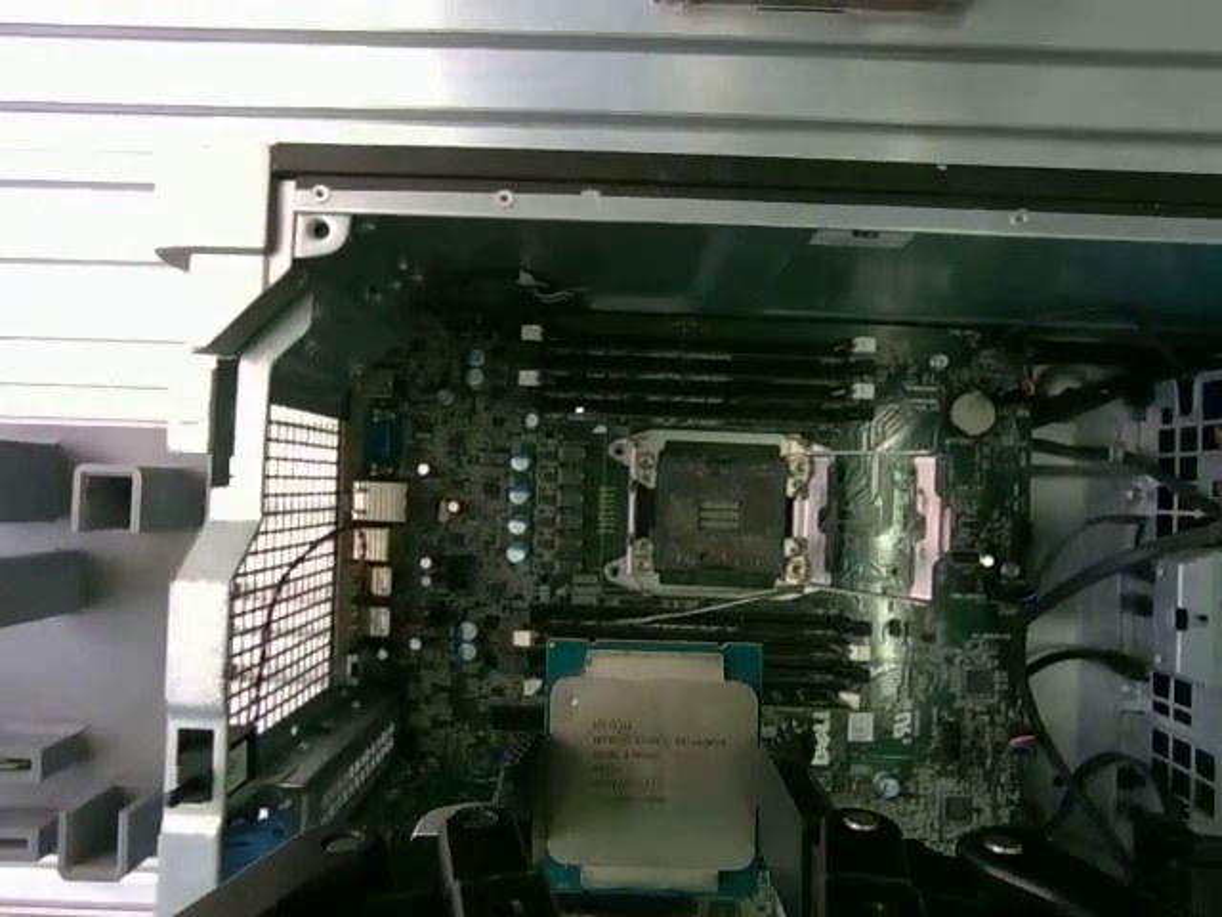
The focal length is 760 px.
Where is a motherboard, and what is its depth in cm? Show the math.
Location: (783, 486)
Edge pixels: (347, 557), (1024, 586)
Size in pixels = √((1024 − 347)² + (586 − 557)²) = 678 px
True size ≈ 30.3 cm
Distance from the camera = focal length × true size / size in pixels = 760 × 30.3 / 678 = 34.0 cm
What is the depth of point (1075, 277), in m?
0.256
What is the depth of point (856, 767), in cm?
34.5
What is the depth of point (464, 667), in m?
0.349
